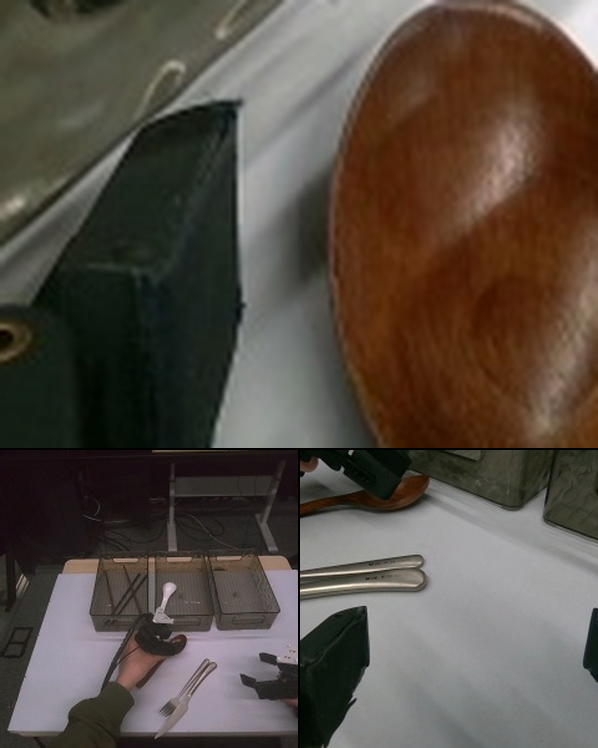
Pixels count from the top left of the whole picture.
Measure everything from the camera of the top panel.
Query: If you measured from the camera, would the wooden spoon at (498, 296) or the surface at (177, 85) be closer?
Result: the wooden spoon at (498, 296)
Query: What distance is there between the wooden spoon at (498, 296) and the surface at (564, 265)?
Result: roughly 0.8 centimeters
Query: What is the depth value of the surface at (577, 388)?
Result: roughly 9.4 centimeters
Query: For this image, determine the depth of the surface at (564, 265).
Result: roughly 9.8 centimeters
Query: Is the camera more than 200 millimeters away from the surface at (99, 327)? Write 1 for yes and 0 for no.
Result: 0
